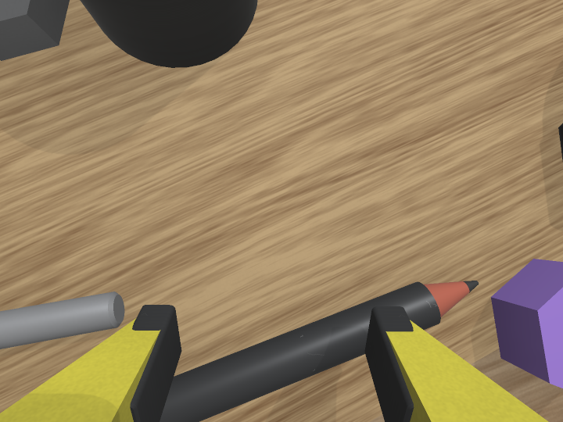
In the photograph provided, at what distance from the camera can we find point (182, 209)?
0.377ft

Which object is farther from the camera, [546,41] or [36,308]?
[546,41]

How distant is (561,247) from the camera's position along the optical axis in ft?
0.422

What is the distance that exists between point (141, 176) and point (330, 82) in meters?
0.073

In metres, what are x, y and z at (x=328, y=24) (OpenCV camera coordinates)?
(0.017, -0.067, 0.123)

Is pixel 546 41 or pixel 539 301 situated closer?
pixel 539 301

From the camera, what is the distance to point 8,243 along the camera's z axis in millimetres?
109

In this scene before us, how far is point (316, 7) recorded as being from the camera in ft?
0.404

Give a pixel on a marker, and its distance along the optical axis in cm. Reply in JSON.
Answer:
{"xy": [299, 352], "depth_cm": 10.3}

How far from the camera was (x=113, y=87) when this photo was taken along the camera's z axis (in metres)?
0.115

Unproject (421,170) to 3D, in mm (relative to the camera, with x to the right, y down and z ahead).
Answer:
(51, -15, 124)

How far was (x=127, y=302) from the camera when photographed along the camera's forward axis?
0.112m

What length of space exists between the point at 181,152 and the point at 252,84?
34 mm

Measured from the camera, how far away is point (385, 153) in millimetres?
123

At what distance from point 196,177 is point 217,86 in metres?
0.032

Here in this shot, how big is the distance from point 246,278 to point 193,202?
31 millimetres

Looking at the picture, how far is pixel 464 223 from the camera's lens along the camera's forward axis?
12.5cm
